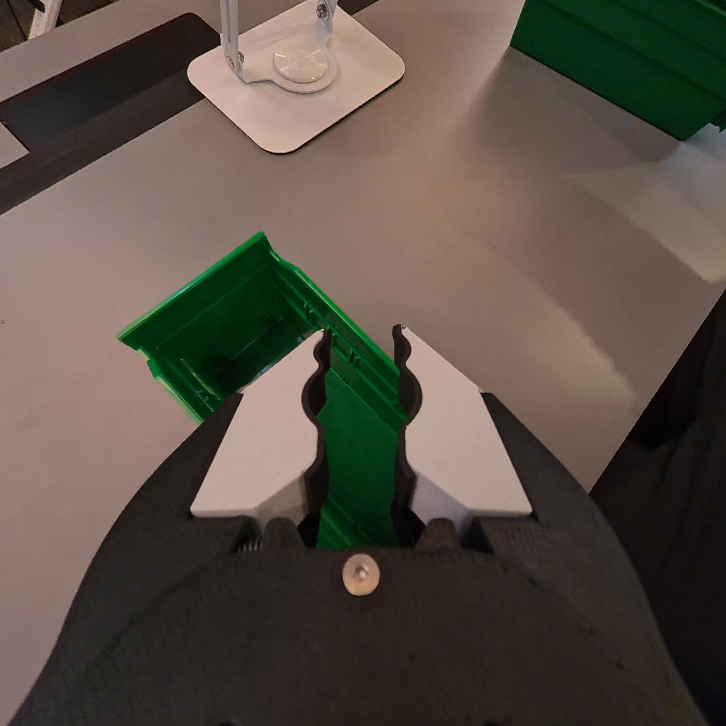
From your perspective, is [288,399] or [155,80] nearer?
[288,399]

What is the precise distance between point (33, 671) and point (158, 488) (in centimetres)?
29.8

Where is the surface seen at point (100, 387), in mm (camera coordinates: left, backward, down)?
(225, -260, 21)

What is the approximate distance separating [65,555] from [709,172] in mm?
790

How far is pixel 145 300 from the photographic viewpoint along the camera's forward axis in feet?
0.927

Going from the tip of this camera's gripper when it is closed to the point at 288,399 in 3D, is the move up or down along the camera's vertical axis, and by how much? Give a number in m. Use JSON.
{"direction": "down", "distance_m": 0.026}

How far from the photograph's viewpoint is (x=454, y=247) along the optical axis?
32.8 centimetres

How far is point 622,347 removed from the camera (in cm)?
31.7

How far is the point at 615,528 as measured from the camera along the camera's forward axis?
284mm

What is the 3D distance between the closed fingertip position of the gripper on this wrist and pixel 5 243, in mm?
371

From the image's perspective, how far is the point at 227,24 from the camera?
0.297 m

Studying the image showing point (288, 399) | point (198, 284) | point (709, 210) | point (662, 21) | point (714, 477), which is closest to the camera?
point (288, 399)

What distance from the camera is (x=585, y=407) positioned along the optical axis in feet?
0.971

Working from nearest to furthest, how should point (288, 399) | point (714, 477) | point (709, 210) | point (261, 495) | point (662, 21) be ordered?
1. point (261, 495)
2. point (288, 399)
3. point (714, 477)
4. point (662, 21)
5. point (709, 210)

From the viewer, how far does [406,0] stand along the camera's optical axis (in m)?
0.420

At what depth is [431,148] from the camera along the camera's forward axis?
35.9cm

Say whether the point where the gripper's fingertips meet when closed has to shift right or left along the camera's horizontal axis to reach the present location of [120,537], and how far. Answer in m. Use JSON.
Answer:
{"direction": "left", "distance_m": 0.046}

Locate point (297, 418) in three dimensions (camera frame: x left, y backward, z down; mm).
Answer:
(18, -84, 15)

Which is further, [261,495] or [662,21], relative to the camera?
[662,21]

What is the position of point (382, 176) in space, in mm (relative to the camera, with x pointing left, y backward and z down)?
(-21, -343, -210)

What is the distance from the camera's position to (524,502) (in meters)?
0.064

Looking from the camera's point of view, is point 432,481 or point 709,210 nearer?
point 432,481

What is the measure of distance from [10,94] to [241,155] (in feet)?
0.818

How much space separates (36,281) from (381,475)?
357 millimetres

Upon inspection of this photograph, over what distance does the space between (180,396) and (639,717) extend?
19.3 centimetres

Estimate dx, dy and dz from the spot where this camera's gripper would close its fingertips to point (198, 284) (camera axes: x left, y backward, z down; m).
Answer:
(0.099, -0.032, -0.032)

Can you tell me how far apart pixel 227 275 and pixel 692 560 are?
17.93 inches
